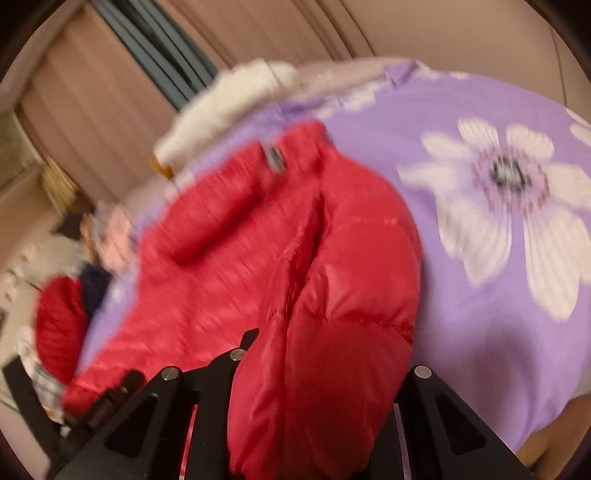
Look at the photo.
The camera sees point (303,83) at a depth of 53.8 centimeters.
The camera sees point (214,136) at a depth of 55.3 centimeters.
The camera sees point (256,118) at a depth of 49.3 centimeters.
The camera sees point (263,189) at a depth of 23.5 centimeters.
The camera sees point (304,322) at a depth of 7.5 centimeters.
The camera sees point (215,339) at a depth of 17.1 centimeters.
